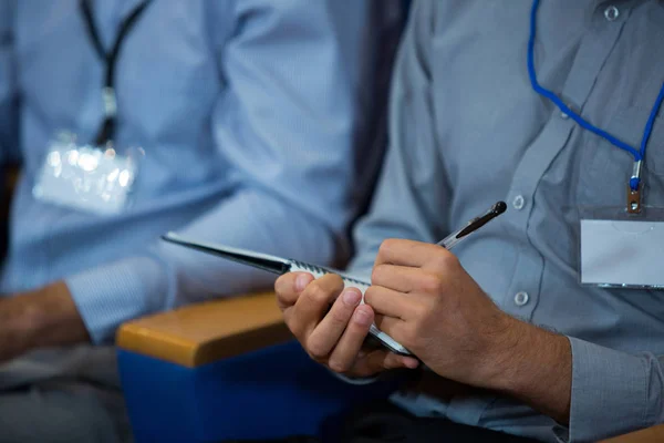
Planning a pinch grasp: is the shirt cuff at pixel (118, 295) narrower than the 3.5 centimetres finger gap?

No

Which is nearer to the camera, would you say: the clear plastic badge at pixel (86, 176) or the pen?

The pen

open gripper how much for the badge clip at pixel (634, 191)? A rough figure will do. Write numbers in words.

One centimetre

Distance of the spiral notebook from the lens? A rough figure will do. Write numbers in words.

Ninety-five centimetres

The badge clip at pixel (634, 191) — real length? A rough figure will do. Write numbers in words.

Four centimetres

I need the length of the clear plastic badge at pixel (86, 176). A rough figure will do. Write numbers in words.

Eleven centimetres

